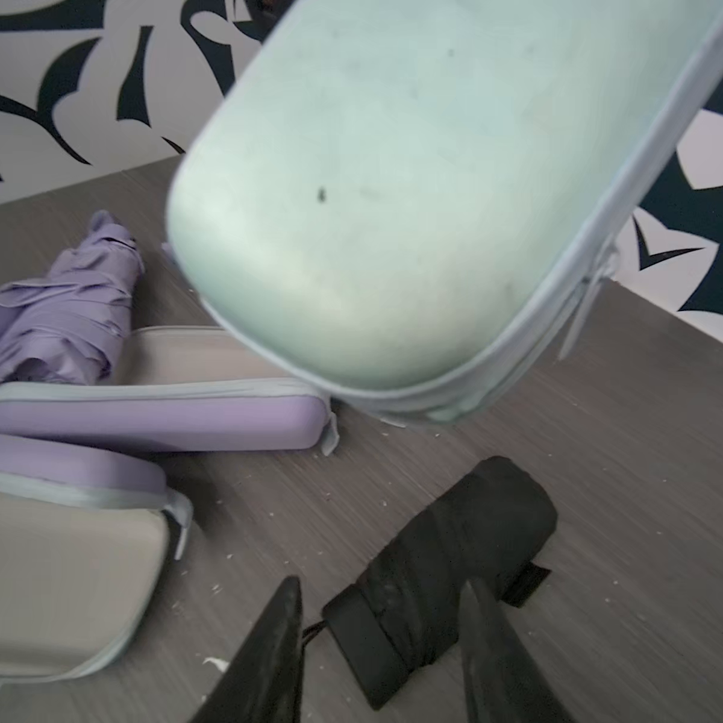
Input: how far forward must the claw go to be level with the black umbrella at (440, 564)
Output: 3.9 in
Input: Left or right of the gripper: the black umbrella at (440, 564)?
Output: Right
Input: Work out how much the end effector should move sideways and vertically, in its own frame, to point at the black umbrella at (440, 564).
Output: 0.9 in right; 4.4 in down
